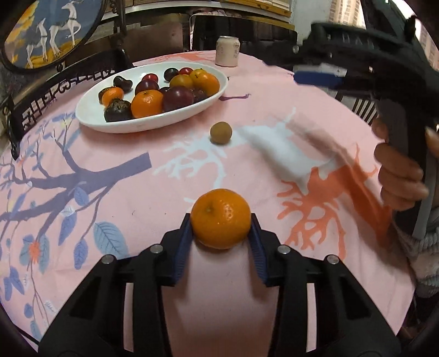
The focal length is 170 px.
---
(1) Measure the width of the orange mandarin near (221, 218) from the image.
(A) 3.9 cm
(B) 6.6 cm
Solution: (A) 3.9 cm
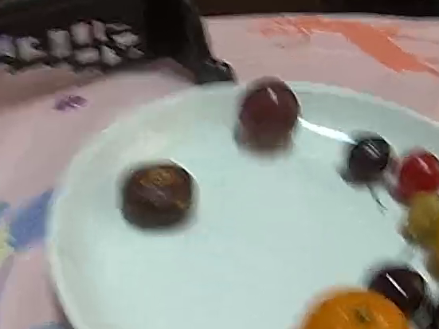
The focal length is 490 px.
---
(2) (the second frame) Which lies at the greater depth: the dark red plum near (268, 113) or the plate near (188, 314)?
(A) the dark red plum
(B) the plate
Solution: (A) the dark red plum
